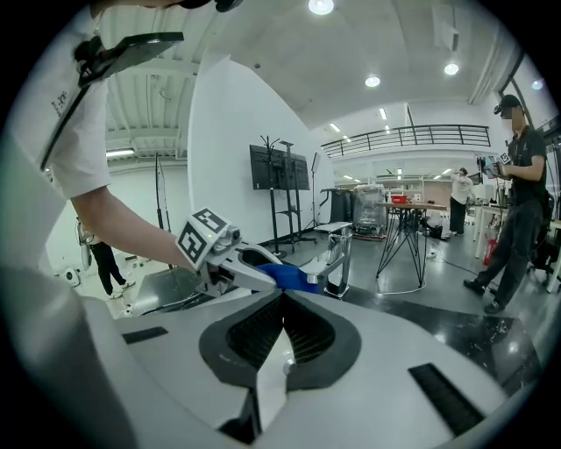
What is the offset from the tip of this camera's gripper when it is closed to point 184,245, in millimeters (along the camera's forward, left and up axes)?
(74, 151, 20)

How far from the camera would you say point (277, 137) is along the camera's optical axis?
212.3 centimetres

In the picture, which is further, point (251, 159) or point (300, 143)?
point (300, 143)

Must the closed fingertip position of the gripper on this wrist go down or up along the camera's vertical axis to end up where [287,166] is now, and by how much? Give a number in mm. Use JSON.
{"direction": "up", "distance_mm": 984}

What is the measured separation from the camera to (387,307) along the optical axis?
219 mm

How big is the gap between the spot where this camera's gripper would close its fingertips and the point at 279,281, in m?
0.099

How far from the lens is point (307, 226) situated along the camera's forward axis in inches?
112.29

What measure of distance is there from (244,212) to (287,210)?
0.808 m

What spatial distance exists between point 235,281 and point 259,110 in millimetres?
2608

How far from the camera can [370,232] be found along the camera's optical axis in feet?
7.477

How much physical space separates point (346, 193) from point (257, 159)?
6.554 feet

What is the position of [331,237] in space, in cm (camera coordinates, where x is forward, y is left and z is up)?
(24.4, -9.2, -2.3)

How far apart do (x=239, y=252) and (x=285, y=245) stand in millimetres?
2076

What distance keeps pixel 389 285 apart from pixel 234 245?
1.411 meters

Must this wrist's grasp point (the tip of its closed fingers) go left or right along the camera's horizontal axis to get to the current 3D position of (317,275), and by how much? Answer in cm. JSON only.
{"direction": "right", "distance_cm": 5.9}

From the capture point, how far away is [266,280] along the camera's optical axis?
19.4cm

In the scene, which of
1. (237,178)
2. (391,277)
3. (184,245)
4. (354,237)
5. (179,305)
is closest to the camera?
(184,245)

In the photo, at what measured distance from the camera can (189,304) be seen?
0.911 ft

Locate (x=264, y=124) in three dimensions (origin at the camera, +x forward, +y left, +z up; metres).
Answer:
(1.901, 0.329, 1.705)

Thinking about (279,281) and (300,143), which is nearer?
(279,281)

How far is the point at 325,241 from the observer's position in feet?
7.768

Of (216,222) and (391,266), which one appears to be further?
(391,266)

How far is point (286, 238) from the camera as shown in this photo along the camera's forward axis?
252.6 centimetres

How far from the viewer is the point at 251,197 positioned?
6.132 ft

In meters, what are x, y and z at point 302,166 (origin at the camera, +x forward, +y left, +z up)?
(2.307, -0.351, 1.088)

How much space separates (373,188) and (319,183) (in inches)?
55.84

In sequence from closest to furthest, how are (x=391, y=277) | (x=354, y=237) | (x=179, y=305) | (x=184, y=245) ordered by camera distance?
(x=184, y=245), (x=179, y=305), (x=391, y=277), (x=354, y=237)
